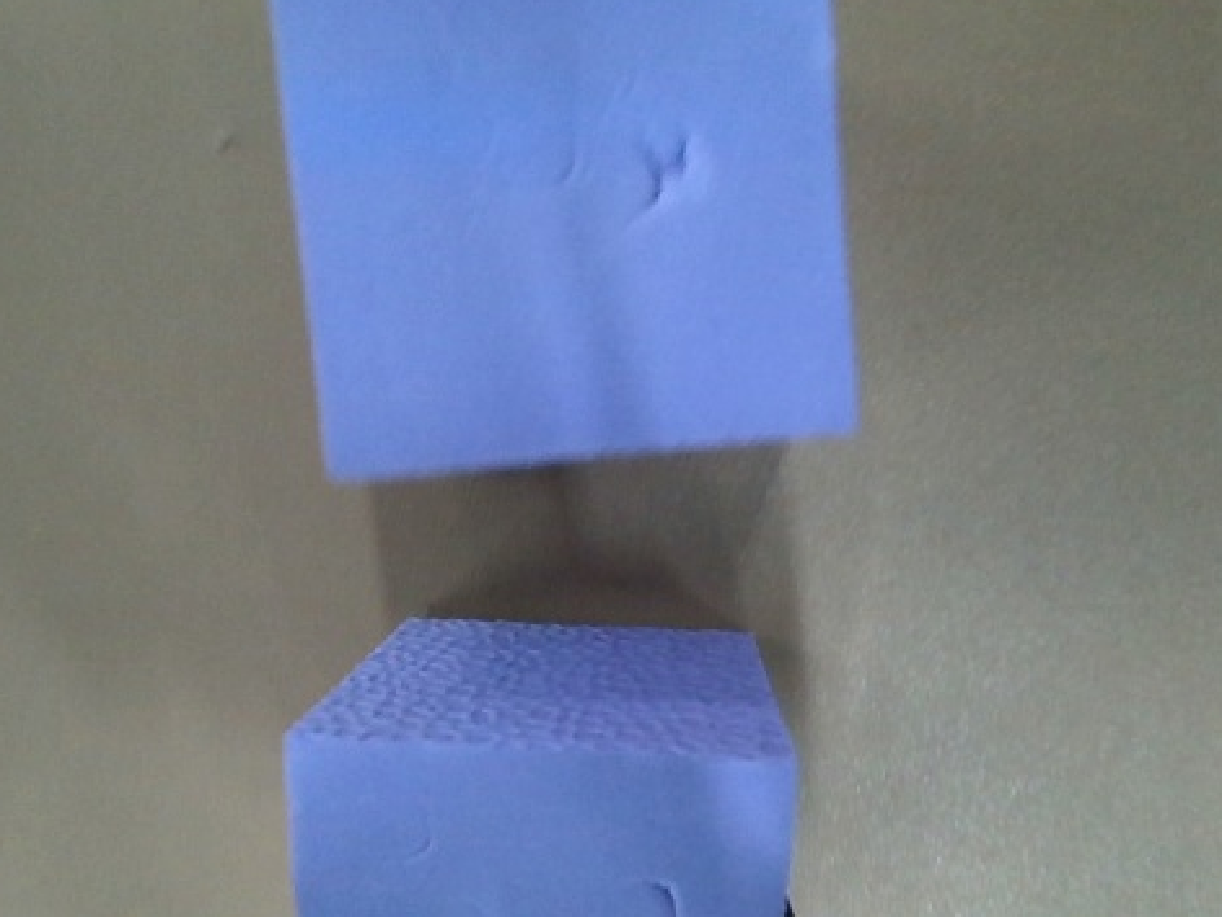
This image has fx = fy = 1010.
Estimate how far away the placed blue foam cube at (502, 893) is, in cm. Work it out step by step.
True size ~ 5.6 cm
Edges: (296, 893), (785, 893)
Size in pixels = 785 - 296 = 489 px
Distance from the camera = focal length * true size / size in pixels = 1010 * 5.6 / 489 = 11.6 cm
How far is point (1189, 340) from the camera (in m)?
0.164
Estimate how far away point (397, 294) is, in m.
0.109
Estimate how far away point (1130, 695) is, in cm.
17.2
